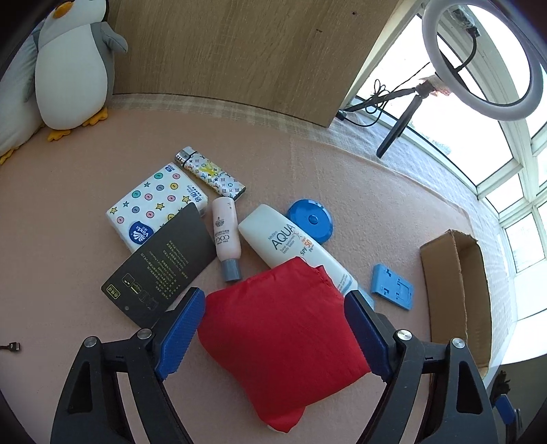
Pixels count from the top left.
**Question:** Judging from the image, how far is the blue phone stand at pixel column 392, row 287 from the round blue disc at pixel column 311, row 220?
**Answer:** ~12.8 cm

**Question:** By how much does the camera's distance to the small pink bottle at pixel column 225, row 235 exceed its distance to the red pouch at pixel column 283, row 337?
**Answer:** ~4.5 cm

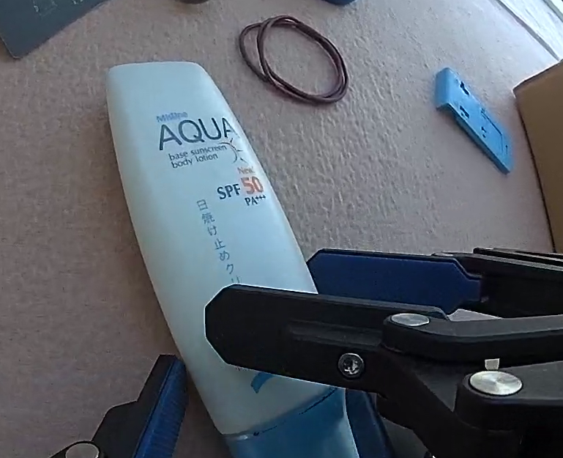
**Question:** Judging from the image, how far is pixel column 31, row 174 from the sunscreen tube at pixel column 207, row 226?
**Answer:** ~5.7 cm

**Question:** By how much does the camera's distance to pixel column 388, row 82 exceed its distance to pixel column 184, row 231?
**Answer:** ~11.4 cm

